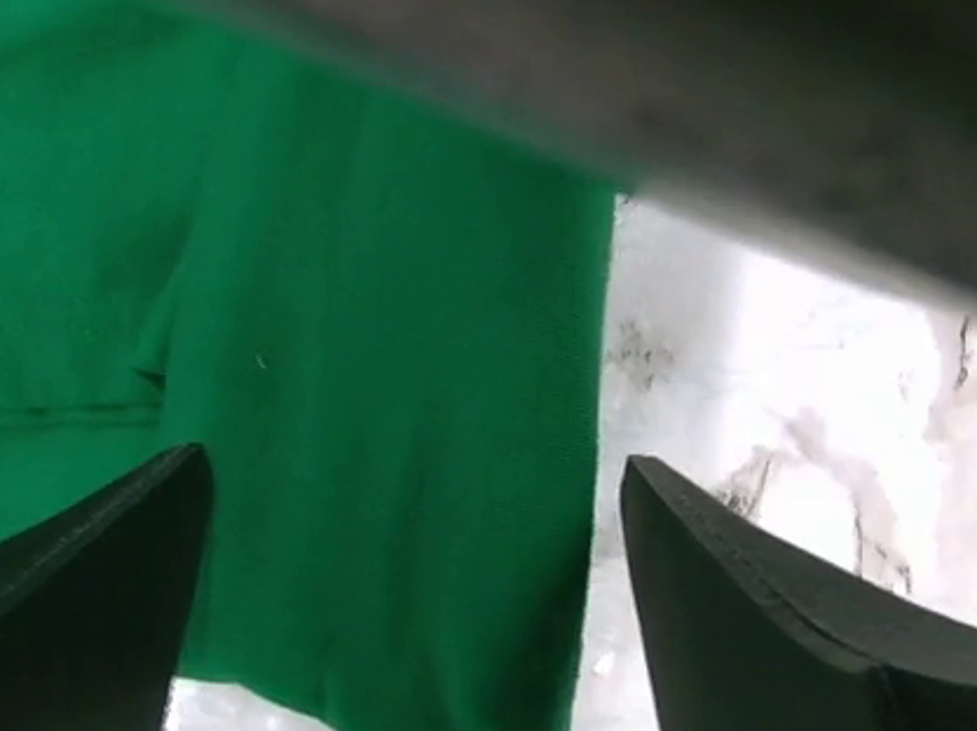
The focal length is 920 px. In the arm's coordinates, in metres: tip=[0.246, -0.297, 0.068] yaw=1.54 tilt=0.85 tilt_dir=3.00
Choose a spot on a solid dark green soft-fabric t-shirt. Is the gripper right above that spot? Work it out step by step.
Solid dark green soft-fabric t-shirt: pixel (36, 226)
Where the gripper would land: (402, 466)
Offset right in the image ≈ -0.068 m
Offset up in the image ≈ 0.044 m
Image right, in the arm's axes = (cos(yaw), sin(yaw)) = (cos(1.54), sin(1.54)) = (0.031, 1.000)
Image up, in the arm's axes = (-sin(yaw), cos(yaw)) = (-1.000, 0.031)
Move = offset right · image right + offset up · image up = -0.068 · (0.031, 1.000) + 0.044 · (-1.000, 0.031) = (-0.046, -0.067) m
Target = tip + move = (0.246, -0.297) + (-0.046, -0.067) = (0.200, -0.364) m
Distance to move = √((-0.046)² + (-0.067)²) = 0.081 m
Lined up (within 0.02 m)? 0.081 ≥ 0.02, so no
